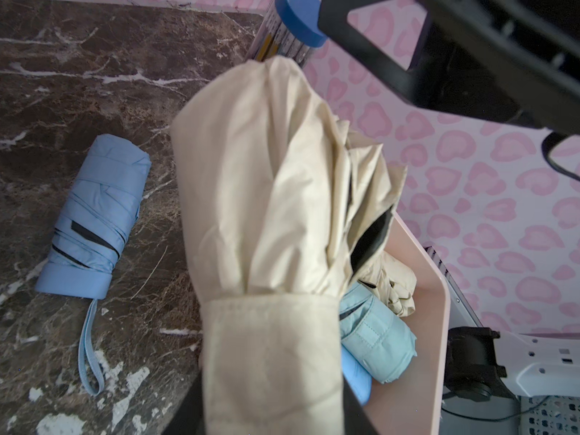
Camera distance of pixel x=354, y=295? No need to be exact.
approx. 29 centimeters
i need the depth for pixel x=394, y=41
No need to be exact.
approx. 56 centimeters
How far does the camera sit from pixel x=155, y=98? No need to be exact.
approx. 35 centimeters
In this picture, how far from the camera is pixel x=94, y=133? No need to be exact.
approx. 28 centimeters
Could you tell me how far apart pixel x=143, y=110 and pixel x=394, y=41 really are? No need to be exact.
approx. 54 centimeters
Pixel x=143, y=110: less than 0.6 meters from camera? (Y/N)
Y
